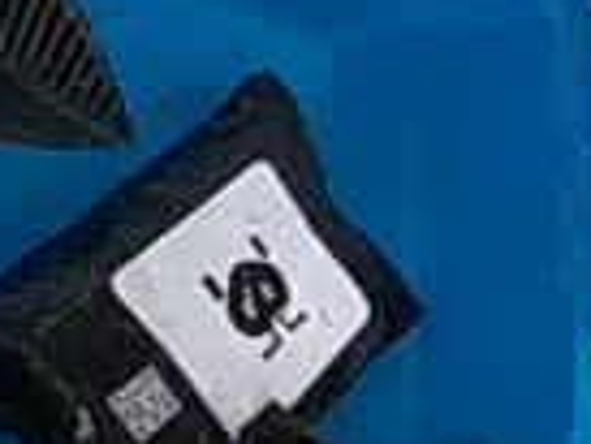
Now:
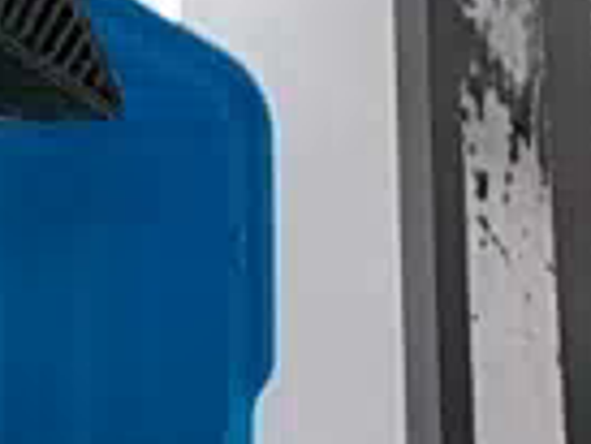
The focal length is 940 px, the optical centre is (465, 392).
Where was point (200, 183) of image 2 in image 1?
[531, 99]
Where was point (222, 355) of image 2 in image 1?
[567, 290]
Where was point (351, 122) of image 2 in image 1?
out of view
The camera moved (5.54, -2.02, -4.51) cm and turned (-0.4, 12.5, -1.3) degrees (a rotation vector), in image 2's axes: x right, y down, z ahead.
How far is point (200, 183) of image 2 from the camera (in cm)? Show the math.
Match in image 1: (531, 99)
Lens distortion: small
Corrected for the turn = (531, 99) rotated by (0.4, -12.5, 1.3) degrees = (332, 89)
Parallax in x = 332 − 200 = 132 px
Pixels from centre = 332 − 465 = -133 px
Depth = (focal length × move right − pixels from centre × move ahead) ÷ parallax = (940 × 5.54 − (-133) × (-4.51)) ÷ 132 = (5207.6 − 599.83) ÷ 132 = 4607.77 ÷ 132 = 34.9 cm
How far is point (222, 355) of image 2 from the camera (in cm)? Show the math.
Match in image 1: (567, 290)
Lens distortion: small
Corrected for the turn = (567, 290) rotated by (0.4, -12.5, 1.3) degrees = (363, 283)
Parallax in x = 363 − 222 = 141 px
Pixels from centre = 363 − 465 = -102 px
Depth = (focal length × move right − pixels from centre × move ahead) ÷ parallax = (940 × 5.54 − (-102) × (-4.51)) ÷ 141 = (5207.6 − 460.02) ÷ 141 = 4747.58 ÷ 141 = 33.7 cm
